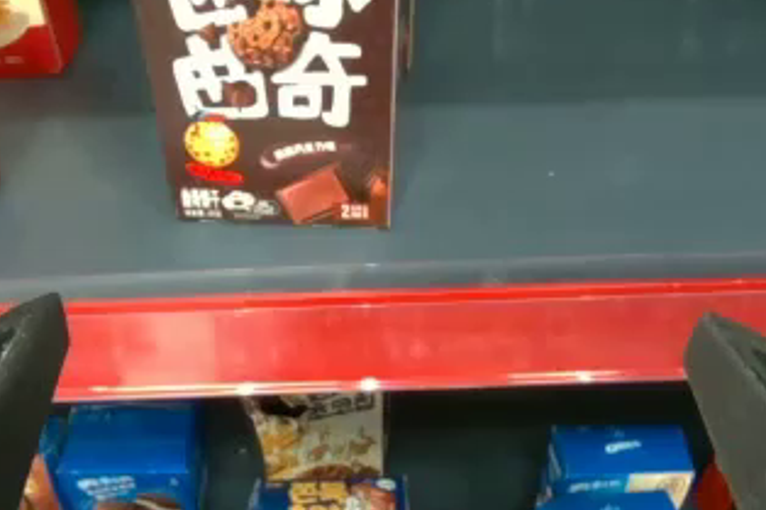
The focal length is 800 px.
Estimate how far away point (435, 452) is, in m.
0.728
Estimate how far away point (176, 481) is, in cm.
64.2
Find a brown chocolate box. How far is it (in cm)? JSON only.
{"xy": [267, 1], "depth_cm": 26.3}
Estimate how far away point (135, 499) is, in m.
0.653
